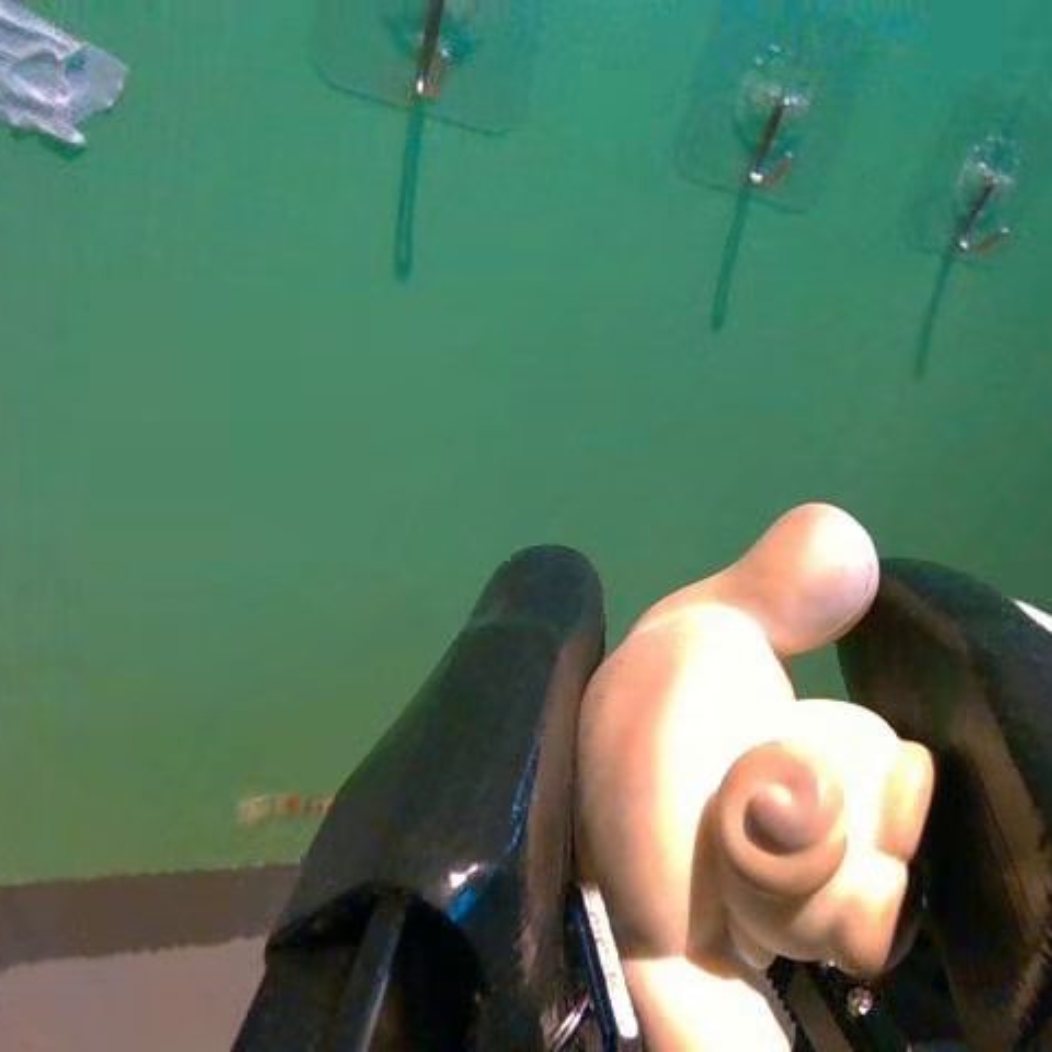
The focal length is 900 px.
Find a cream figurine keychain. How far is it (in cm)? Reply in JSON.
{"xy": [752, 765], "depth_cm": 6.9}
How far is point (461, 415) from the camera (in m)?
0.29
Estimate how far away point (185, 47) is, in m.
0.21
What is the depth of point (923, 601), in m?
0.09
